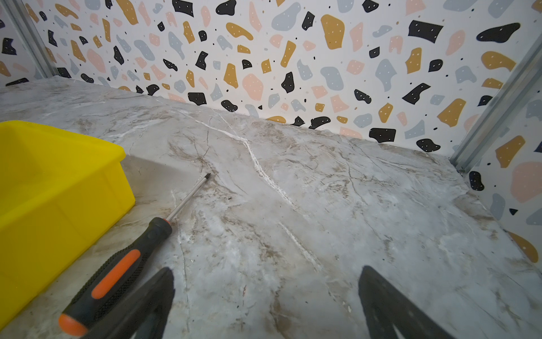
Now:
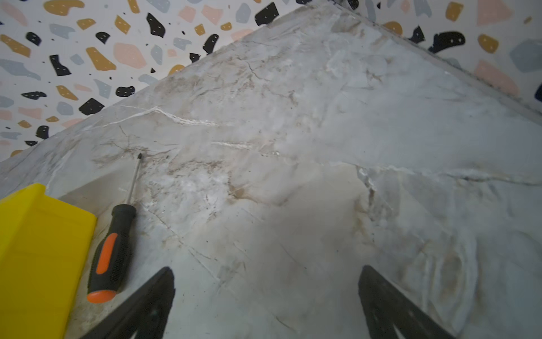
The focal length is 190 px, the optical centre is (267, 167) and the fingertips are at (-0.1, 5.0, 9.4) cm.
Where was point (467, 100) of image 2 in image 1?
out of view
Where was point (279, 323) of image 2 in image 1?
out of view
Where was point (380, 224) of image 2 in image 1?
out of view
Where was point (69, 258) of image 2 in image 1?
[84, 234]
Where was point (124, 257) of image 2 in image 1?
[127, 287]
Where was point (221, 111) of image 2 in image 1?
[302, 195]
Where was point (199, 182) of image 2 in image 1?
[245, 260]
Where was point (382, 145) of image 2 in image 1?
out of view
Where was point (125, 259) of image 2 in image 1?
[126, 290]
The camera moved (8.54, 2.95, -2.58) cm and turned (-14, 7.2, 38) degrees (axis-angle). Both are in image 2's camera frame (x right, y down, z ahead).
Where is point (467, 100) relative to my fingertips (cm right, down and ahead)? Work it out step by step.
Same point in image 1: out of view, so can't triangulate
Depth ~ 19.1 cm
Right of the camera ~ 20.2 cm
Down from the camera ~ -6.3 cm
Offset = (right, down, depth) - fingertips = (20.2, -6.3, 19.1) - (-0.1, 5.0, 9.4) = (20.3, -11.3, 9.7) cm
If I closed now, would that point be between the fingertips? no
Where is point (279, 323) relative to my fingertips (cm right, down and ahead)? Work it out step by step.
Same point in image 1: out of view, so can't triangulate
Depth ~ 14.5 cm
Right of the camera ~ 0.9 cm
Down from the camera ~ 11.1 cm
Offset = (right, down, depth) - fingertips = (0.9, 11.1, 14.5) - (-0.1, 5.0, 9.4) = (1.0, 6.1, 5.1) cm
If I closed now, would that point be between the fingertips? no
